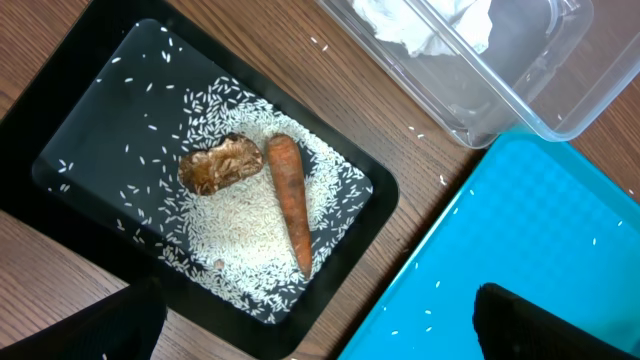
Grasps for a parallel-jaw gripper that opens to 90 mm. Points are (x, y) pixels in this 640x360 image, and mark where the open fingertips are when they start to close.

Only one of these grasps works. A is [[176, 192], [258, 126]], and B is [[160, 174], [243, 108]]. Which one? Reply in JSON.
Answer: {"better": "A", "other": "slips"}

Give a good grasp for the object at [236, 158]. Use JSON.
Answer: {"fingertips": [[207, 135], [238, 195]]}

